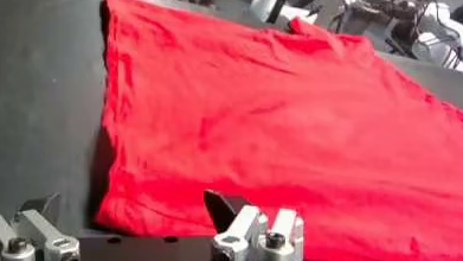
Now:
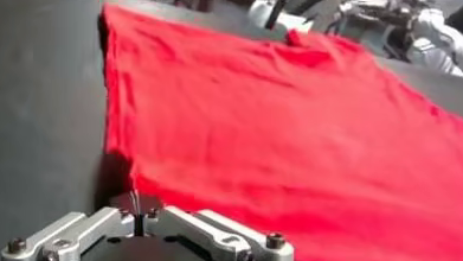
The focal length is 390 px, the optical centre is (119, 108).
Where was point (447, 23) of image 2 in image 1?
[452, 17]
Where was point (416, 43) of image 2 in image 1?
[421, 37]
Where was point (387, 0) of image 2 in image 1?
out of view
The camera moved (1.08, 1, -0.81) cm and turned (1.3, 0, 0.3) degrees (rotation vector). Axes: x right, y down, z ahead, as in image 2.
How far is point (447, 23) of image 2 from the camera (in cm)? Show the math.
Same point in image 1: (452, 17)
Lens distortion: too large to triangulate
Depth by eye ≈ 174.1 cm
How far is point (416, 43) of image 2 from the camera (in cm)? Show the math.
Same point in image 1: (421, 37)
Lens distortion: small
Without the rotation = (421, 37) rotated by (-1.3, 0, -0.3) degrees = (419, 45)
Shift in x = 419 - 416 = 3 px, too small to triangulate
Depth by eye ≈ 179.9 cm
